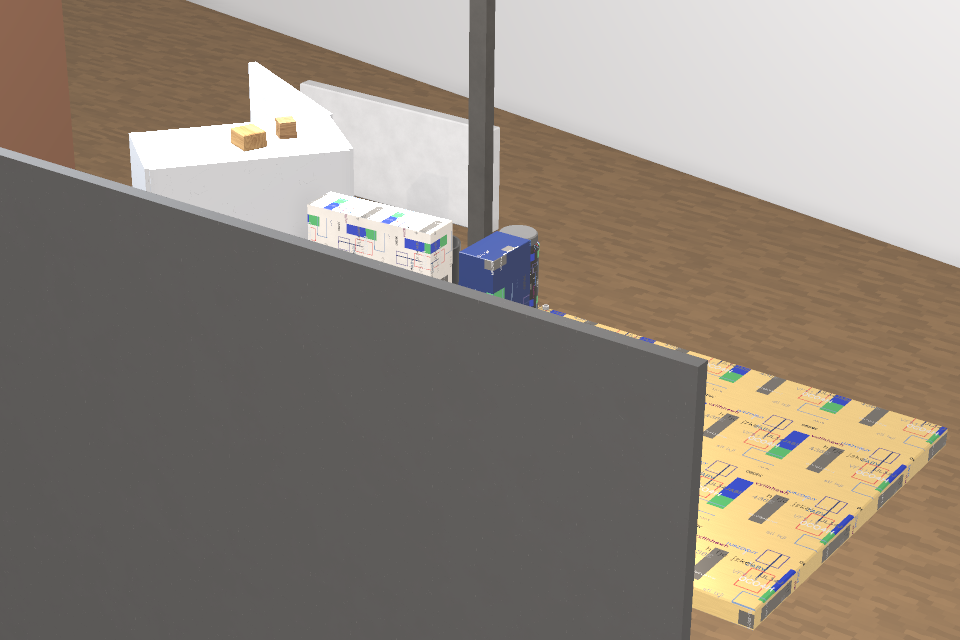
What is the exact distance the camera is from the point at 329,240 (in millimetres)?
2763

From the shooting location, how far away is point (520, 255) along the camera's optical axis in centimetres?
294.1

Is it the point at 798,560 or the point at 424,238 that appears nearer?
the point at 798,560

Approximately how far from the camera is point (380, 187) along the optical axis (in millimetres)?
5945

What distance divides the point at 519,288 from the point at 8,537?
32.06 inches

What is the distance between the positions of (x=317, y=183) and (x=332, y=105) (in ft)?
10.120

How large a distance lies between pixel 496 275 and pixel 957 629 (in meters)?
1.565

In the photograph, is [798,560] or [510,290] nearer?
[798,560]

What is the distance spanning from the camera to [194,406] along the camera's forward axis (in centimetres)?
251.7

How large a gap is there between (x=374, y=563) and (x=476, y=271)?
616 mm

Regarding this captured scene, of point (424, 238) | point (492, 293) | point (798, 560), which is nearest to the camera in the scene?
point (798, 560)

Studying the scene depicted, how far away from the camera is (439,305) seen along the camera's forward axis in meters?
2.217

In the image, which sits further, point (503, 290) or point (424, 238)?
point (503, 290)

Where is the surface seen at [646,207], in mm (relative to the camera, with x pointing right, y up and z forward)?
(493, 333, 5962)

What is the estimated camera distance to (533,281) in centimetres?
304.1

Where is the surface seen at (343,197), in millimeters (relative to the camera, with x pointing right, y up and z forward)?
(-188, 169, 2782)

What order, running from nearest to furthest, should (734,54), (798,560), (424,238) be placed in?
(798,560)
(424,238)
(734,54)

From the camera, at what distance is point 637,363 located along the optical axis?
2084 millimetres

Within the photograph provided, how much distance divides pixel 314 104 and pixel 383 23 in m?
4.045

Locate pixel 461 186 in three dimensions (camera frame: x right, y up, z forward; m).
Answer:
(-0.053, 0.382, 5.762)

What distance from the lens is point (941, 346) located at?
512.9 centimetres

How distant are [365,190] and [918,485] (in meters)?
2.131

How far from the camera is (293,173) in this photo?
2.878 metres
